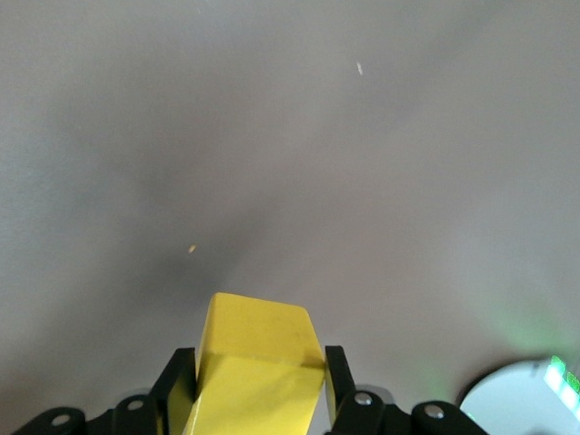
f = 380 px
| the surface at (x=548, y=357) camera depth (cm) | 54.8 |
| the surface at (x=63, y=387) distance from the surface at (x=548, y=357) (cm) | 63.8 |
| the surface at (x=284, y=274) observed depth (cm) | 38.6 |
